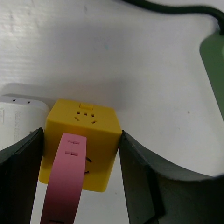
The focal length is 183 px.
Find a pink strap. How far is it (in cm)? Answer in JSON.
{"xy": [65, 182], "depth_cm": 8.8}
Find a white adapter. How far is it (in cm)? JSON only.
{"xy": [11, 124], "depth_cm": 16.2}
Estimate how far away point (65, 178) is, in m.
0.088
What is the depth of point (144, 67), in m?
0.191
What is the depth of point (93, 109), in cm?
17.8
